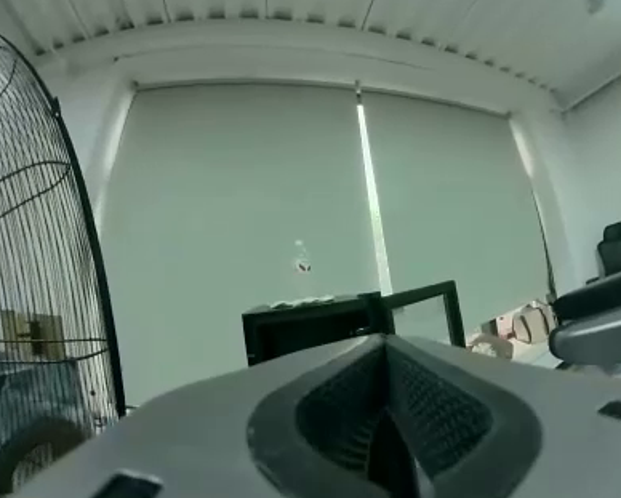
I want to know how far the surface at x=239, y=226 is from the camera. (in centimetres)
154.8 centimetres
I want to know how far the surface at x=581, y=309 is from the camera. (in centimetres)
12.8 centimetres
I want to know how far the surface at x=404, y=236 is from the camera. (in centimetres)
161.3 centimetres
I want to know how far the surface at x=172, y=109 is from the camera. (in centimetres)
165.2 centimetres
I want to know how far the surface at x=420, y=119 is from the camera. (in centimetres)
179.2 centimetres
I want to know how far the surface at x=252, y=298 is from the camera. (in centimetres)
148.9 centimetres
